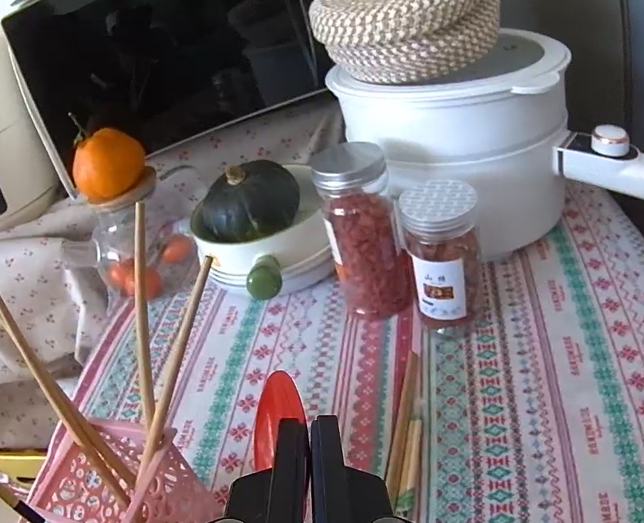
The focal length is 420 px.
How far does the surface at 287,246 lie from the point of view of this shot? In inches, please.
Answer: I'd estimate 18.1 inches.
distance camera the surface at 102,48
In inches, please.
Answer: Depth: 20.1 inches.
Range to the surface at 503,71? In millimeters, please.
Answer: Its depth is about 387 millimeters.
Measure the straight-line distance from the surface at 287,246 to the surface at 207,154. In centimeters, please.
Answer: Estimated: 26.3 centimeters.
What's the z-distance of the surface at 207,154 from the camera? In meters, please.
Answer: Estimated at 0.651 meters.
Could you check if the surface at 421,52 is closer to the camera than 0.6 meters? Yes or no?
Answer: yes
